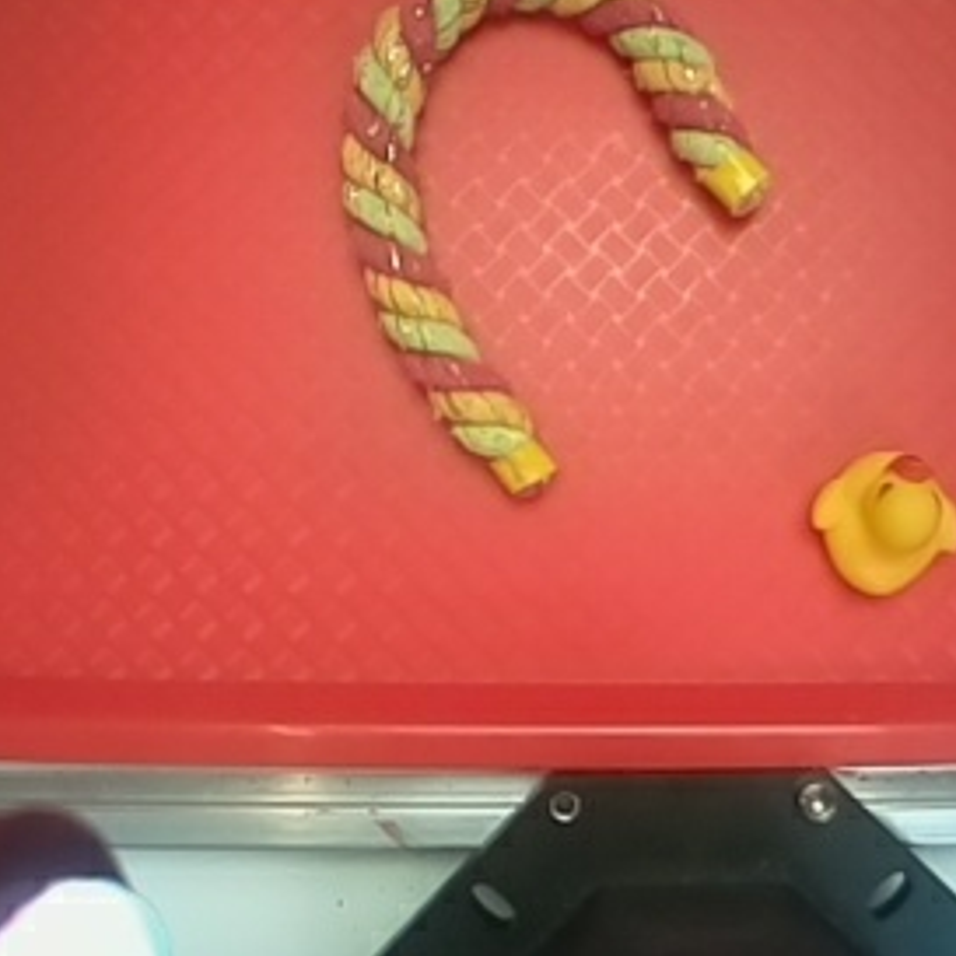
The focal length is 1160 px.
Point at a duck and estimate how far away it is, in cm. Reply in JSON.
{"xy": [884, 527], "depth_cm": 27.1}
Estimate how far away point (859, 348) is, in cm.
28.8
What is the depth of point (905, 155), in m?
0.291
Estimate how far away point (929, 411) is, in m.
0.288
